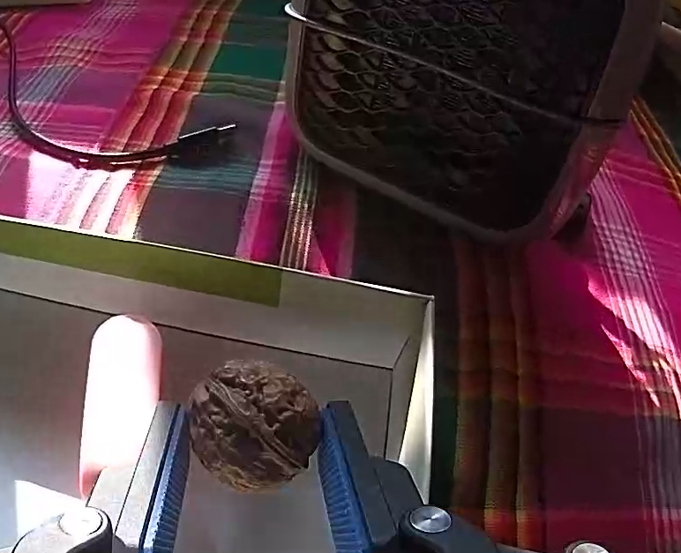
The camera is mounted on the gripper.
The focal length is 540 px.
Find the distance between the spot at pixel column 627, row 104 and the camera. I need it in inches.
Approx. 5.7 inches
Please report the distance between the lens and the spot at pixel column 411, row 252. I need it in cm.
Approx. 19.1 centimeters
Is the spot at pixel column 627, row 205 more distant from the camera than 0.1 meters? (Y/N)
Y
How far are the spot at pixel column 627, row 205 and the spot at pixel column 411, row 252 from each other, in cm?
Approx. 13.1 centimeters
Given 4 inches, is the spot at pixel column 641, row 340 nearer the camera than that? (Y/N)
N
